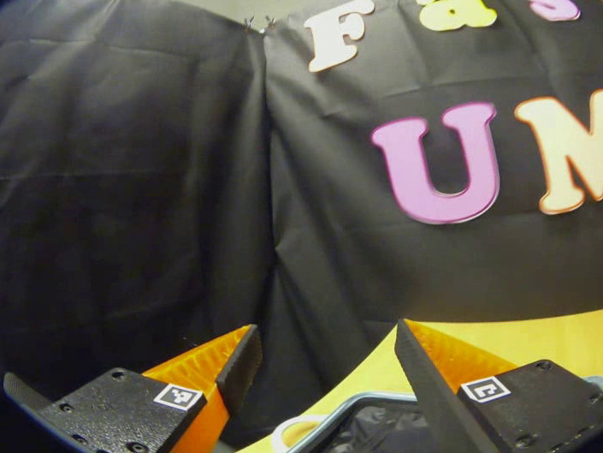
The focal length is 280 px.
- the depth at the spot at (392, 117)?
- About 26.3 inches
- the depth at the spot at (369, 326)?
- About 33.6 inches
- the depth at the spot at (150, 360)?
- About 23.6 inches
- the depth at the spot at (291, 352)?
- About 34.6 inches
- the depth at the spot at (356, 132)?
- About 29.4 inches
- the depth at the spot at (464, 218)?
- About 23.1 inches
